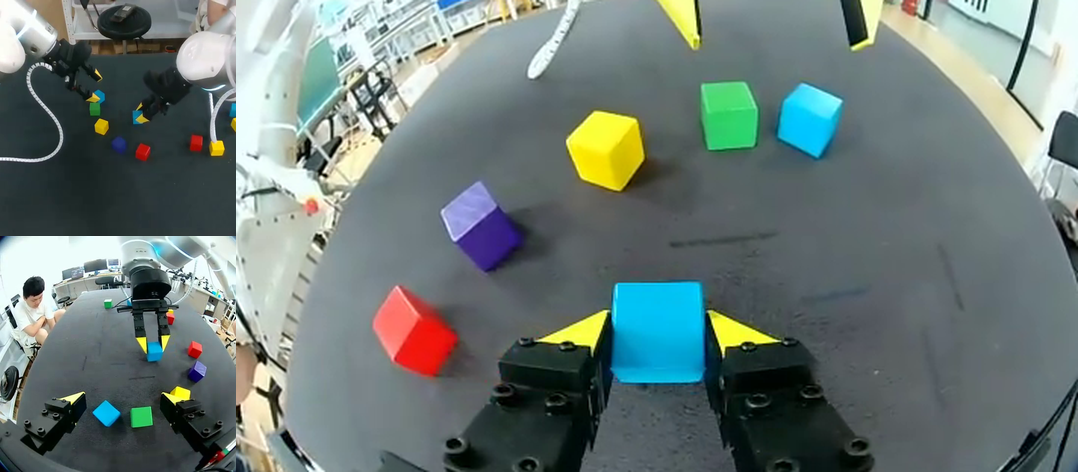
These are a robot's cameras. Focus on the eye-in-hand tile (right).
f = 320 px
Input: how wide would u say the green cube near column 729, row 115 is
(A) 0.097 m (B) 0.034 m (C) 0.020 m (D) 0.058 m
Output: B
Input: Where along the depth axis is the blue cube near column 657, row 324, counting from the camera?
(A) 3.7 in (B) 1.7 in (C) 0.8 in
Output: A
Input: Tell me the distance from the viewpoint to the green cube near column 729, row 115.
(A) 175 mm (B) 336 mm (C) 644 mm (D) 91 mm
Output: A
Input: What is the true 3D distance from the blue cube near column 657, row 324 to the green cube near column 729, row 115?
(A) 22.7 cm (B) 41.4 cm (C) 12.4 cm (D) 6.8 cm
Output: C
